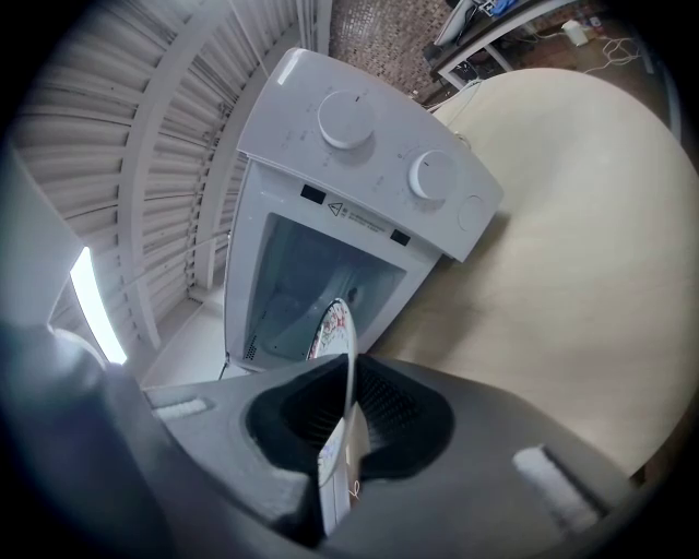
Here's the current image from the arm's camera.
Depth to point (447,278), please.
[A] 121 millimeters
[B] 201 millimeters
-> B
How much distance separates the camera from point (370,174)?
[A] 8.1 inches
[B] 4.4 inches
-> B
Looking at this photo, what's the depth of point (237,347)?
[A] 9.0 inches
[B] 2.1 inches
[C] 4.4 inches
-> A
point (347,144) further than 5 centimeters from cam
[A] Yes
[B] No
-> A
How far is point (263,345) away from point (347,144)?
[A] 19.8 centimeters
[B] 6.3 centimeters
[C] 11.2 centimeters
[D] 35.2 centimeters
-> D
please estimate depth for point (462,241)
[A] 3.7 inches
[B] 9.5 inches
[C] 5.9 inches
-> C
